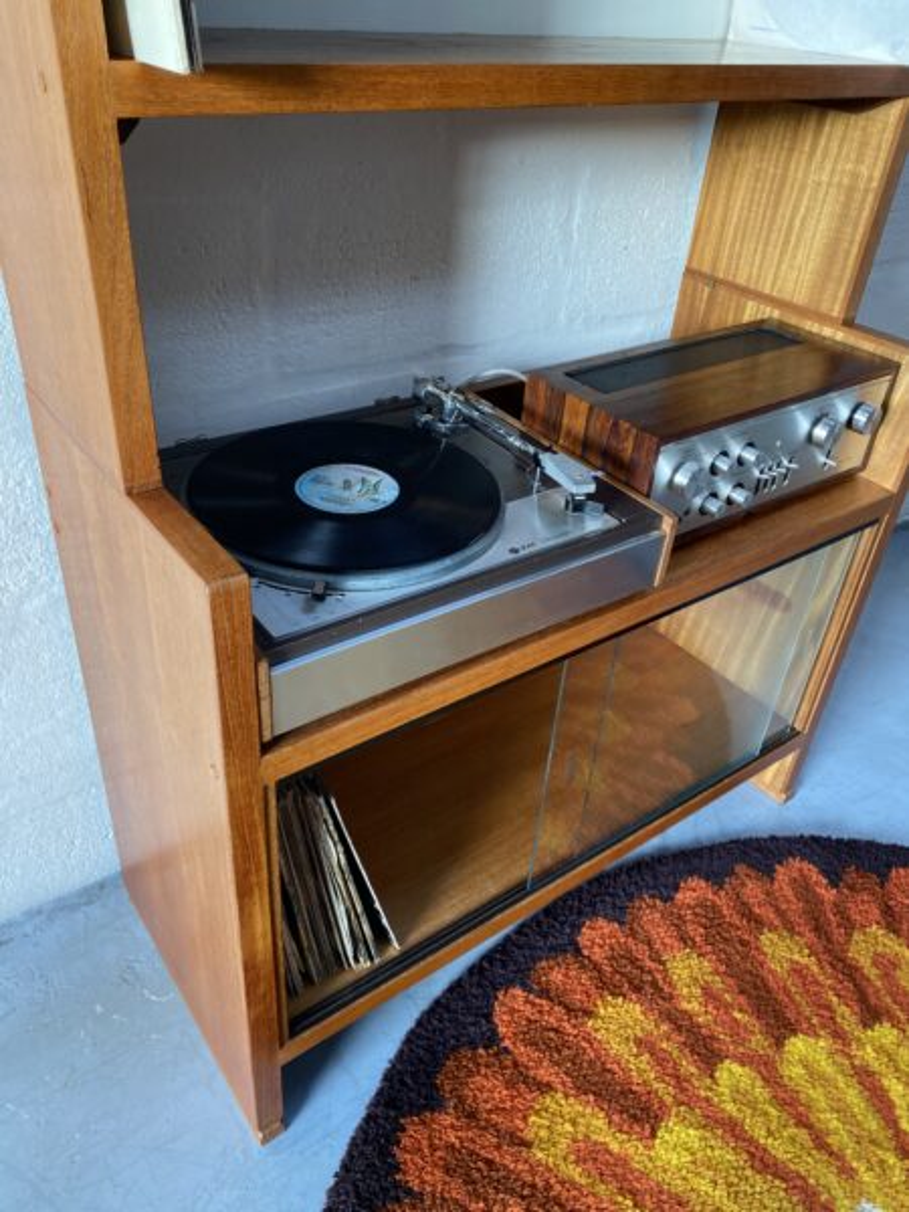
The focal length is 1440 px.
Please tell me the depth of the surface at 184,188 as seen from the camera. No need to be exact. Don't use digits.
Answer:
One hundred forty-six centimetres
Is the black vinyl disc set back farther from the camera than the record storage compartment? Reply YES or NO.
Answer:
NO
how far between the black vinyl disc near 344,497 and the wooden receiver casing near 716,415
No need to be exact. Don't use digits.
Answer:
Forty-three centimetres
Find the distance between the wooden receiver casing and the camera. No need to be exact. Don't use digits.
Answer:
One hundred fifty-five centimetres
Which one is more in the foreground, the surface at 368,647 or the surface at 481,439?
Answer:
The surface at 368,647
